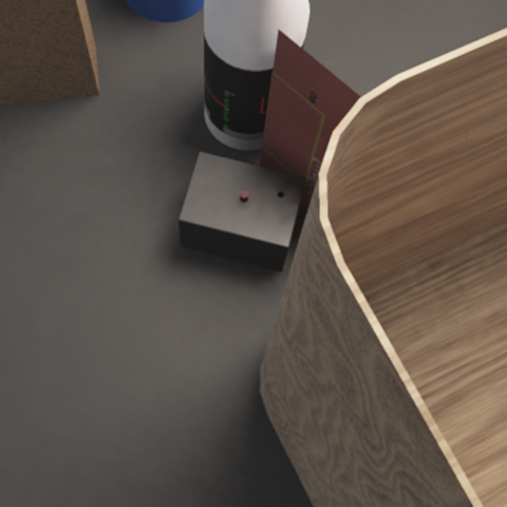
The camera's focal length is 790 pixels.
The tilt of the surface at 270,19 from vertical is 27 deg.
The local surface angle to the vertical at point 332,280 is 0 deg.
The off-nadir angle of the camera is 20 deg.
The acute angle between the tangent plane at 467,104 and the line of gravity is 0 deg.
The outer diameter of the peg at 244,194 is 0.5cm.
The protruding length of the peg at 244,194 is 0.7cm.
